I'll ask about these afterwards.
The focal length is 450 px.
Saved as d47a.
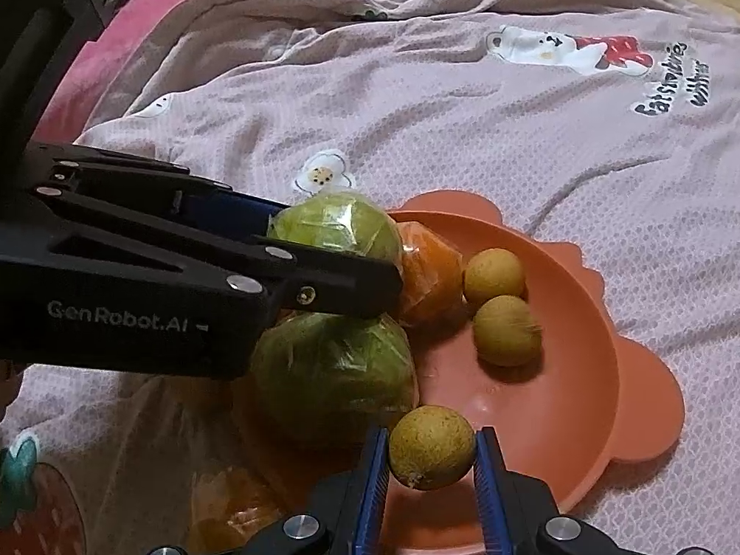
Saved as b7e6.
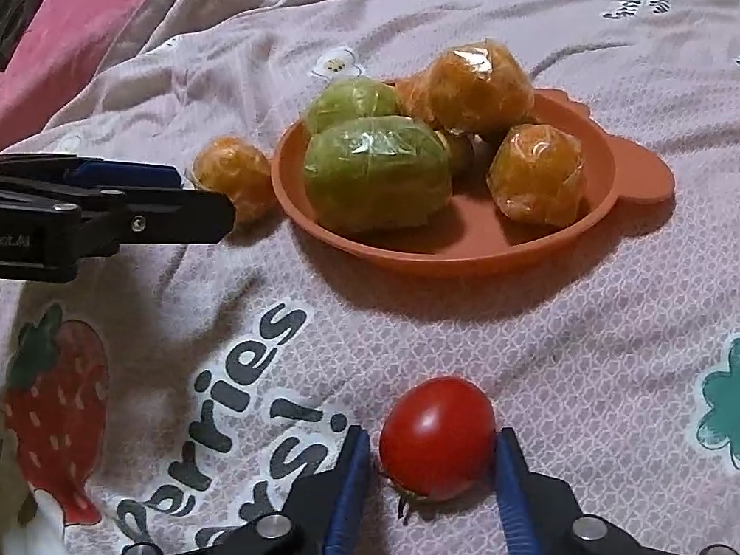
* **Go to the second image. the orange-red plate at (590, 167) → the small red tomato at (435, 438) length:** 12.0 cm
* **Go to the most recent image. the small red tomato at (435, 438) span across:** 3.3 cm
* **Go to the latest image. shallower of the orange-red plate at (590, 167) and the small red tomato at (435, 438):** the small red tomato
